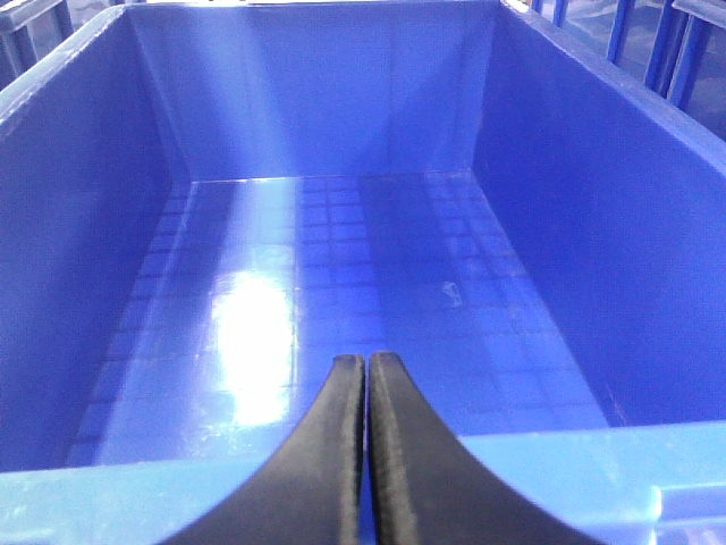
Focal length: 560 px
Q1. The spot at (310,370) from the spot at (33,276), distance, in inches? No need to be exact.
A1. 7 inches

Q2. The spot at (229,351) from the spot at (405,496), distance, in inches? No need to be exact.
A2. 13 inches

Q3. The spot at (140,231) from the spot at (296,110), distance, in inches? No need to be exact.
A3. 7 inches

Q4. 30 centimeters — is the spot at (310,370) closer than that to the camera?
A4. no

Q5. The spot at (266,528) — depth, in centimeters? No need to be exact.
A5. 6 centimeters

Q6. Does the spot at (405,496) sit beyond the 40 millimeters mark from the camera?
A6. yes

